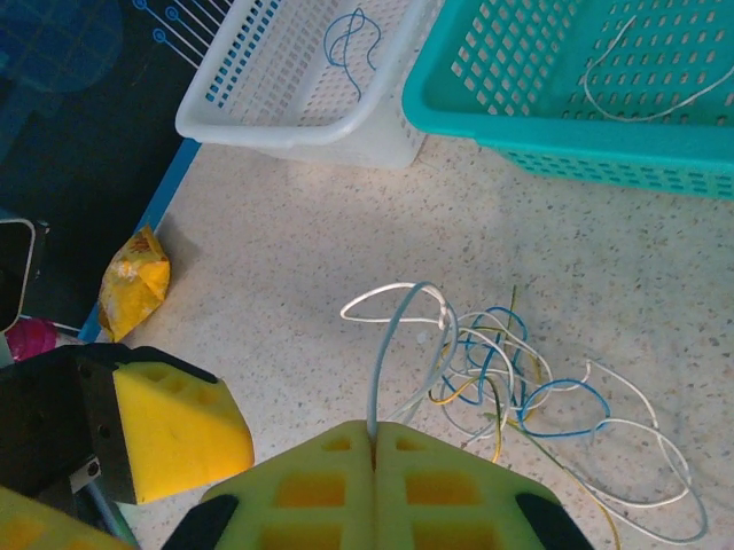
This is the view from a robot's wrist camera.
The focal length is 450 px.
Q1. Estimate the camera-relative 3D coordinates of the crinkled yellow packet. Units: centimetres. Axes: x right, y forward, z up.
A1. (-26.3, 50.5, 0.2)

